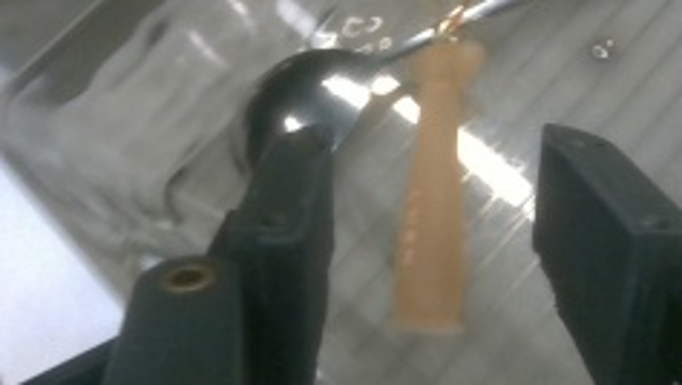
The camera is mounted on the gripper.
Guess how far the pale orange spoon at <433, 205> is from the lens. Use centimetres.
16.6 centimetres
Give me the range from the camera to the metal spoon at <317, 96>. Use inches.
7.5 inches
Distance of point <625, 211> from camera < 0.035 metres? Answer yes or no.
no
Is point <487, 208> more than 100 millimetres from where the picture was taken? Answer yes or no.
yes
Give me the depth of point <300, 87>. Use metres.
0.190 metres
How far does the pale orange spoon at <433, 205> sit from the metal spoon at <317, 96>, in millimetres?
51 millimetres
